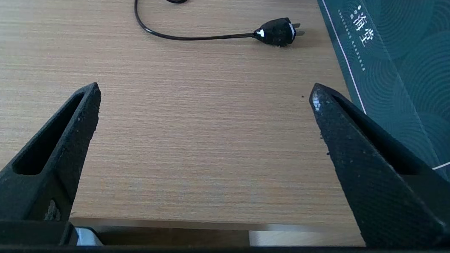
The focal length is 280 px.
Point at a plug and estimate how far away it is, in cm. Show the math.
Pixel: (277, 33)
Edges: (271, 20), (284, 46)
Span in the image = sqrt((284 - 271)^2 + (46 - 20)^2) = 29 px
True span: about 3.6 cm
Distance = focal length * true span / span in the image = 280 * 3.6 / 29 = 34.8 cm
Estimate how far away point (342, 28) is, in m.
0.347
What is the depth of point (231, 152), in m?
0.279
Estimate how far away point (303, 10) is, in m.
0.396
